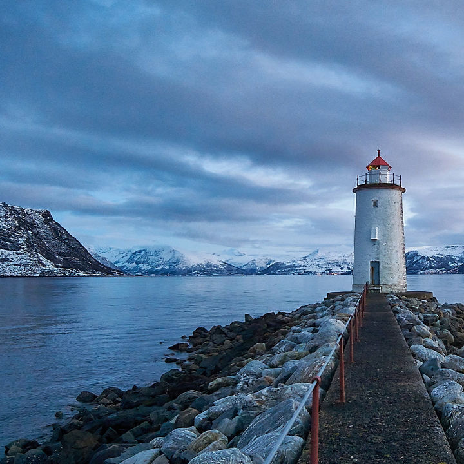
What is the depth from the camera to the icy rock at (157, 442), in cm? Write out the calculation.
Edges: (148, 443), (162, 442)
Actual size across the line of sight ≈ 18.5 cm
Apparent size = √((162 − 148)² + (443 − 442)²) = 14 px
Focal length ≈ 470 px
Distance = focal length × actual size / apparent size = 470 × 18.5 / 14 = 621.1 cm
